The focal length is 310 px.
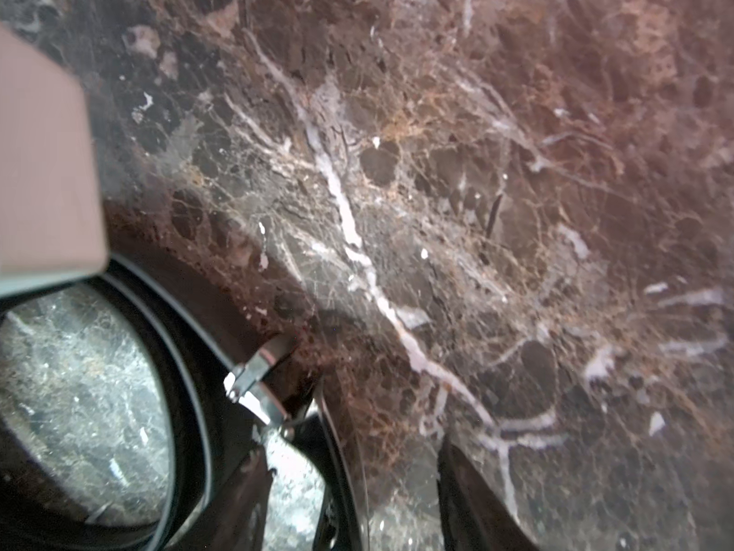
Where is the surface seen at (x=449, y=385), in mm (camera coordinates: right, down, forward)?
(33, 42, 128)

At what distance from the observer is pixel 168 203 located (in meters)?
0.130

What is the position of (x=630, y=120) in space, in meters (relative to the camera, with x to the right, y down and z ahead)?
(0.100, -0.055, 0.125)

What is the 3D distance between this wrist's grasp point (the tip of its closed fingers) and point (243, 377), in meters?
0.047

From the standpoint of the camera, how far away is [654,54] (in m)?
0.124

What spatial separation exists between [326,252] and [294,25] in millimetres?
88

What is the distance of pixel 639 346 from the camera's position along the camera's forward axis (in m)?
0.126

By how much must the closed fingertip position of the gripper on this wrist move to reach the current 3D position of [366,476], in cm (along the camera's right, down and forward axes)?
(0.4, 2.7, 3.6)

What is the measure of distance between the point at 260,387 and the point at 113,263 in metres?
0.069

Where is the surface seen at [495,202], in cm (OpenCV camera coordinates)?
(5.0, -2.7, 12.6)

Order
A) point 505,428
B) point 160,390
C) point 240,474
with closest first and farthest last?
1. point 240,474
2. point 160,390
3. point 505,428

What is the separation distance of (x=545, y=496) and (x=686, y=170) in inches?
5.12

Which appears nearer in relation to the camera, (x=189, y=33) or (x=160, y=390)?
(x=160, y=390)

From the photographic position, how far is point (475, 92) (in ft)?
0.413

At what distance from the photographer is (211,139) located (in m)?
0.129

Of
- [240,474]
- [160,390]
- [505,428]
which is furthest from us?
[505,428]

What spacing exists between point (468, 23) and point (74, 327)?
0.677ft

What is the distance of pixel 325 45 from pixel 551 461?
0.182m

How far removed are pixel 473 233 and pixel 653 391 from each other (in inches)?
3.57

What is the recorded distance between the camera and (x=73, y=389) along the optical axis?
132 millimetres

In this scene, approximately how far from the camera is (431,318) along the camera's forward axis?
0.420 ft

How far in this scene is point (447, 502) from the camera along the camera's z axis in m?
0.085

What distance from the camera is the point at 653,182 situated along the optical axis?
12.5 cm

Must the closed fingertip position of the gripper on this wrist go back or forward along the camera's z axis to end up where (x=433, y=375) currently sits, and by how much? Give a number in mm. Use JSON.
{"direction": "forward", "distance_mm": 34}

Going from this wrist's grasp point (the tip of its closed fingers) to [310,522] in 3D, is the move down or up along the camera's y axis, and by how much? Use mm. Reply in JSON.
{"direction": "down", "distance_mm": 47}

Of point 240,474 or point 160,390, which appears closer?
point 240,474

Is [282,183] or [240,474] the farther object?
[282,183]
